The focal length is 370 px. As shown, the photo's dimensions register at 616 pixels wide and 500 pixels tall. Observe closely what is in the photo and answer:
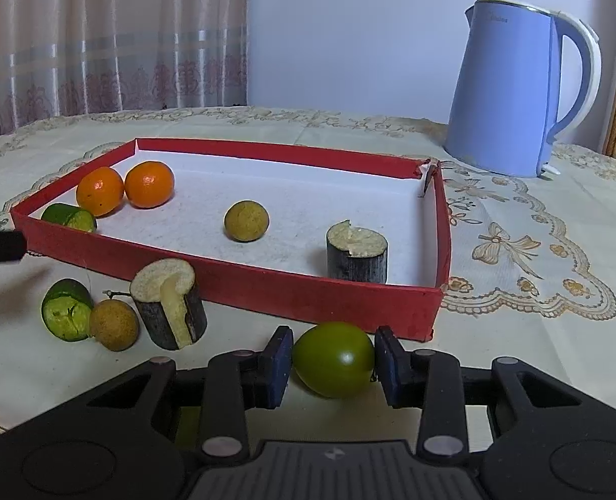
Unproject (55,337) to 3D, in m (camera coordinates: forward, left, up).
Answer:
(0.176, 0.145, -0.049)

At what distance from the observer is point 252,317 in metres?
0.203

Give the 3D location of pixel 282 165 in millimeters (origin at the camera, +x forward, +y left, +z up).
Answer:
(355, 25, 80)

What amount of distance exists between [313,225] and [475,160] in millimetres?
281

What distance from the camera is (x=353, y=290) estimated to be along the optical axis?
6.97 inches

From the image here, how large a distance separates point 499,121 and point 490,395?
1.412 feet

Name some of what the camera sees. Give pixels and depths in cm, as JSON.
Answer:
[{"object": "cane stub", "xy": [357, 253], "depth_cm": 20.1}, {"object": "cloth", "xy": [563, 339], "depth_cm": 18.5}, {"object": "longan", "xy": [245, 221], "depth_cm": 25.3}, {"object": "split cane", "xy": [170, 303], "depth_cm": 16.7}, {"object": "green fruit", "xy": [333, 359], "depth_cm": 13.0}, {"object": "red tray", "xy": [286, 288], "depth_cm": 18.6}]

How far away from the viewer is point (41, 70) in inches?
28.97

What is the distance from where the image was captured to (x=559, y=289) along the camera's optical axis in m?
0.228

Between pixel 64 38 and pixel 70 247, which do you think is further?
pixel 64 38

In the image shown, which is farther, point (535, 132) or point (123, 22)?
point (123, 22)

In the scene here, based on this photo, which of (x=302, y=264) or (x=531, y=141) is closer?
(x=302, y=264)

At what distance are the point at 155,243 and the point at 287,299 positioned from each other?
0.124m

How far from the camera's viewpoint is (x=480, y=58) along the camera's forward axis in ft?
1.311

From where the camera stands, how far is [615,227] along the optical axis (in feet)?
1.036

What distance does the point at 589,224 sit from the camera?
1.043 feet

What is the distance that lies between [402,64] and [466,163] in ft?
2.396

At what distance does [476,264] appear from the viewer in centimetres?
25.2
